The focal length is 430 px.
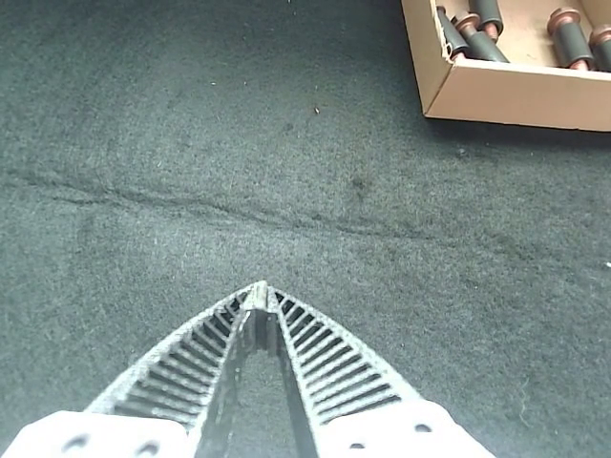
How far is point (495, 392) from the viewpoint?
0.585ft

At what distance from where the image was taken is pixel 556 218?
229 millimetres

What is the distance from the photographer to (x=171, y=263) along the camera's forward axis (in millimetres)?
184

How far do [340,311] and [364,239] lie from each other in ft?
0.123

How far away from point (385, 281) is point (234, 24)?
0.582ft

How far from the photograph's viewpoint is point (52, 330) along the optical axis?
0.165 metres

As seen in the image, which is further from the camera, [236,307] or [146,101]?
[146,101]

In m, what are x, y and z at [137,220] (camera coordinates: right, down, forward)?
(-0.070, -0.001, 0.191)

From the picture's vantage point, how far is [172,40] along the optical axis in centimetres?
24.7

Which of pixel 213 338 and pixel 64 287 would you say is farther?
pixel 64 287

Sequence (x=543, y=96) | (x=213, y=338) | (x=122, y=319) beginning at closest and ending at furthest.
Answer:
(x=213, y=338) < (x=122, y=319) < (x=543, y=96)

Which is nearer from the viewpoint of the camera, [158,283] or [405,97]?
[158,283]

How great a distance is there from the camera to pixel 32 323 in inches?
6.51

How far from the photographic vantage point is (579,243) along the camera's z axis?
22.4 centimetres

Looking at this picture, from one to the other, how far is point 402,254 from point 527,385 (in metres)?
0.074

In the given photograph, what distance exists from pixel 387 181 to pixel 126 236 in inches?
4.99

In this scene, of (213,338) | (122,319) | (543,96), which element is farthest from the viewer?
(543,96)

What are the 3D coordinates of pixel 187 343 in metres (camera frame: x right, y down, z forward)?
(-0.024, 0.026, 0.095)

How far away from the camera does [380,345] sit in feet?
0.598

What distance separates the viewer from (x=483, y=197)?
0.736ft

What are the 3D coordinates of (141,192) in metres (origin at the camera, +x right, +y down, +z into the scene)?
(-0.071, -0.014, 0.197)

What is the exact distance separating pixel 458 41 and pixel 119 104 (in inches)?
7.69

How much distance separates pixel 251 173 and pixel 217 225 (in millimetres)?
33
